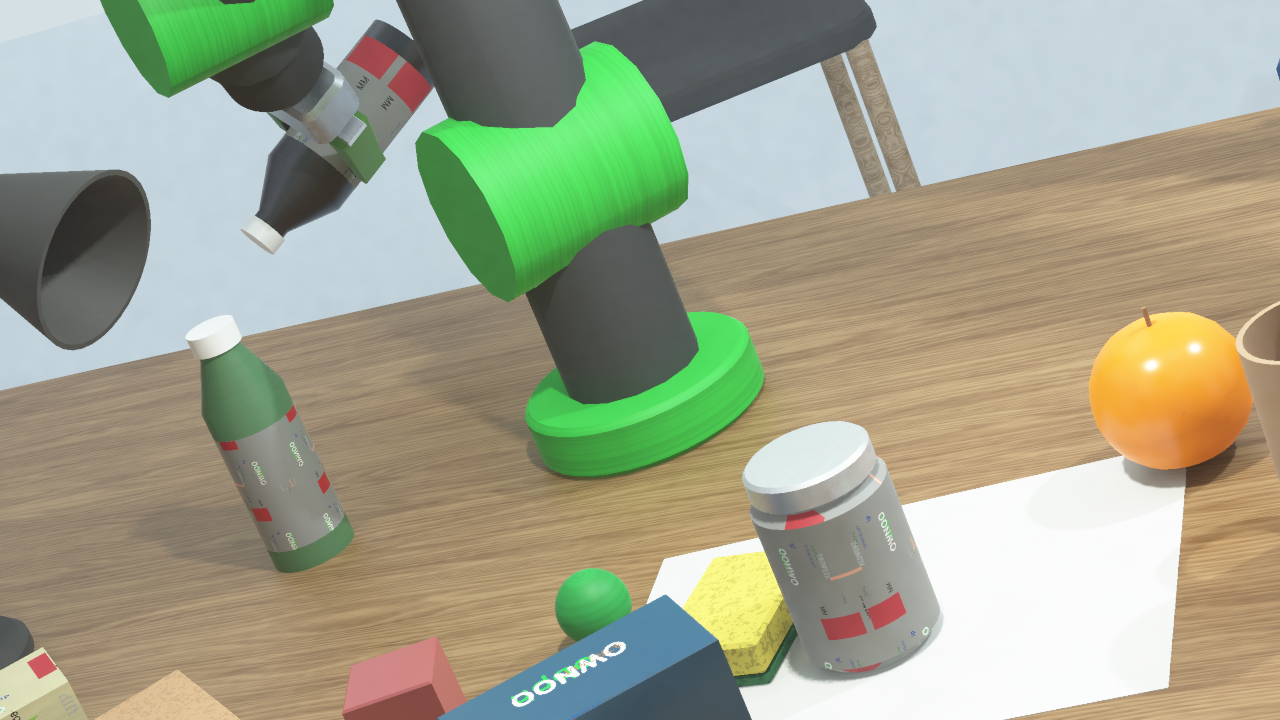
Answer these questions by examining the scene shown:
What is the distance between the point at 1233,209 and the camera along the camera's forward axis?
5.333ft

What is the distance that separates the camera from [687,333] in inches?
64.24

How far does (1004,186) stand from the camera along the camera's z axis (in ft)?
5.88

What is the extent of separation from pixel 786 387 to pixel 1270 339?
44.7 cm

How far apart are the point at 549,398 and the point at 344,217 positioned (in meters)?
2.99

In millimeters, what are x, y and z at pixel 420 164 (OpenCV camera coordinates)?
(-128, -114, 1613)

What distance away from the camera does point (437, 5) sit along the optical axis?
5.029 ft

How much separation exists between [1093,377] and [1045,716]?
0.696ft

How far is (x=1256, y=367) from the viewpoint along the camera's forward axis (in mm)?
1191

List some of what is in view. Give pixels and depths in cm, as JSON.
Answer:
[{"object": "ball", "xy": [591, 602], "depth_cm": 140.4}, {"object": "bottle", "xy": [267, 451], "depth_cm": 162.6}]

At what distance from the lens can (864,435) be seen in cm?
128.4

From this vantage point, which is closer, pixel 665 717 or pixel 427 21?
pixel 665 717

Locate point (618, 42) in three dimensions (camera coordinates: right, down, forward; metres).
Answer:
(-0.025, -0.367, 3.188)

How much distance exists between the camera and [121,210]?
145.7 cm

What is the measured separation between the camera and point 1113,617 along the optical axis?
126.5cm

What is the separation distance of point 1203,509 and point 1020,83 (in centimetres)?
269.7

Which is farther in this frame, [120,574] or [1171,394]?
[120,574]

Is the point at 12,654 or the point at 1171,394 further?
the point at 12,654
